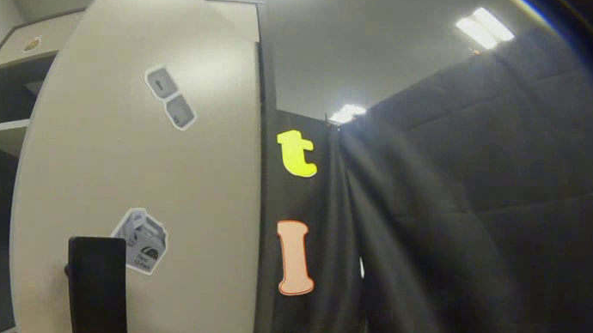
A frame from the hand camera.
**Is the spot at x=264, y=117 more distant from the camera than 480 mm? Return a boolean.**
false

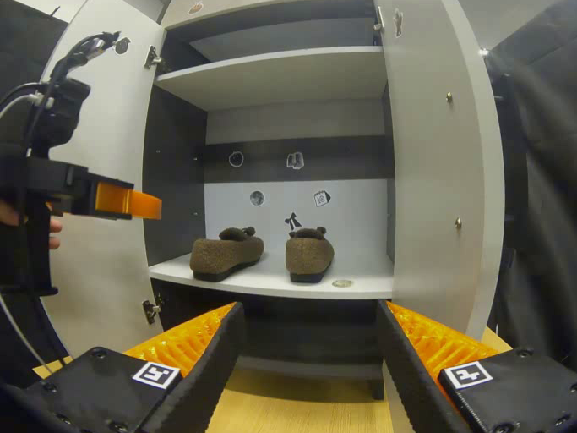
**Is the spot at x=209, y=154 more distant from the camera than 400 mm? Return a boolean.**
true

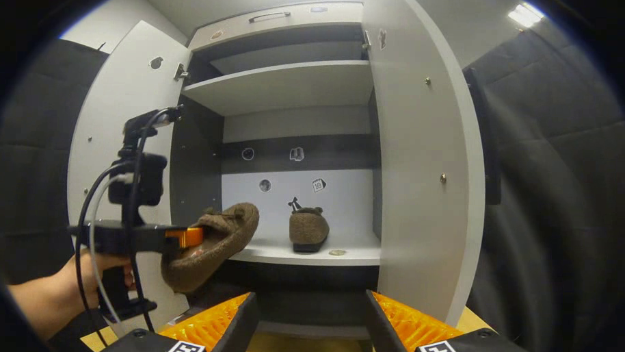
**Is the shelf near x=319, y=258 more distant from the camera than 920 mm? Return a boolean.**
false

